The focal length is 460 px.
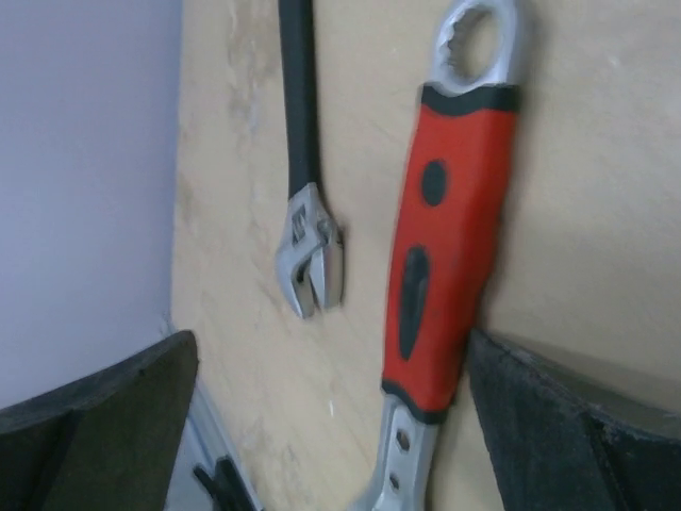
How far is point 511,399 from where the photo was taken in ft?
0.362

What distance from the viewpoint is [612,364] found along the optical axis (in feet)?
0.382

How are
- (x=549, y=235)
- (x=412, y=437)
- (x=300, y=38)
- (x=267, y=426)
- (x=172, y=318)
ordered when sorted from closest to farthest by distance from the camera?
(x=549, y=235) < (x=412, y=437) < (x=300, y=38) < (x=267, y=426) < (x=172, y=318)

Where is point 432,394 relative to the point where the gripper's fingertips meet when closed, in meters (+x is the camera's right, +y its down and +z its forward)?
(0.033, 0.018, 0.006)

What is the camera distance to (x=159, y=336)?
21.06 inches

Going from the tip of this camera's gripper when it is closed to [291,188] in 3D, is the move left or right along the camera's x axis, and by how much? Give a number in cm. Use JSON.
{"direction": "left", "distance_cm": 2.2}

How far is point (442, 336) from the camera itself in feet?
0.485

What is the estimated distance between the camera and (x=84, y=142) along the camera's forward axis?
0.397 meters

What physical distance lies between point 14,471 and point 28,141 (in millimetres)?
396

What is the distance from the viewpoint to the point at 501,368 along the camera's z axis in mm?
117

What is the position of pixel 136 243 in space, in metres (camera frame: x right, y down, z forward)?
(-0.207, -0.012, 0.466)

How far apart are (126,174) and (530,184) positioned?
394 mm

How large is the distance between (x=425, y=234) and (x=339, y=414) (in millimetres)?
121

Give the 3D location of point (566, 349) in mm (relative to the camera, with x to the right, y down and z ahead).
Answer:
(62, 26, 126)

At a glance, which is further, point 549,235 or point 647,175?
point 549,235

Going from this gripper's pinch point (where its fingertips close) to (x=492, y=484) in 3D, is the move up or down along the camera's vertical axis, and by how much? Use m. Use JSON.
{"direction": "down", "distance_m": 0.048}

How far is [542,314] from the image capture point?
13.2 cm

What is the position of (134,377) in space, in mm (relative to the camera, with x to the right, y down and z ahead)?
(-45, 26, 99)

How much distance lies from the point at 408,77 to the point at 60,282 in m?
0.415

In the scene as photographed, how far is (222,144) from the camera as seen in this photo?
326 millimetres

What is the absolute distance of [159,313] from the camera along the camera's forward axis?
521 mm

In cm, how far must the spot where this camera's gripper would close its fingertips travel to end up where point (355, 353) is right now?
6.7

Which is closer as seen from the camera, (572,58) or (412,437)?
(572,58)

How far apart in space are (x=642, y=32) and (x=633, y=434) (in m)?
0.090

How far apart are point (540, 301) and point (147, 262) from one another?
0.437 meters

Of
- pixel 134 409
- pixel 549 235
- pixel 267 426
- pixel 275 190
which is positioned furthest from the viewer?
pixel 267 426

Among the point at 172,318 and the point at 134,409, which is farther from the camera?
the point at 172,318
